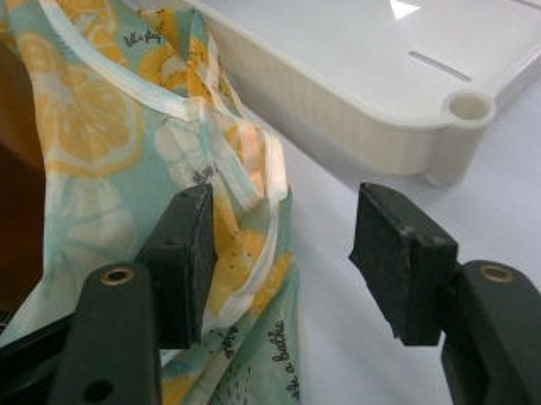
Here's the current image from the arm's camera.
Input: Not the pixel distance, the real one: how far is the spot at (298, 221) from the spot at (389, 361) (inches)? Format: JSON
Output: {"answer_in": 2.5}
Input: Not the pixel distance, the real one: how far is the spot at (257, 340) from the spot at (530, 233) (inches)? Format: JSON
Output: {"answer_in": 4.2}
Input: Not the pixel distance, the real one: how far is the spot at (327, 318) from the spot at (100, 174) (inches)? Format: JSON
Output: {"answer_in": 3.6}
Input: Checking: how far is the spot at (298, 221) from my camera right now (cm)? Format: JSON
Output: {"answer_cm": 15.8}
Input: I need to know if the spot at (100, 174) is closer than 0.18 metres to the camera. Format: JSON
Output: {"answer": true}
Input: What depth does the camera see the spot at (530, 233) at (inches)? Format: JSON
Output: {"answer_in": 5.4}
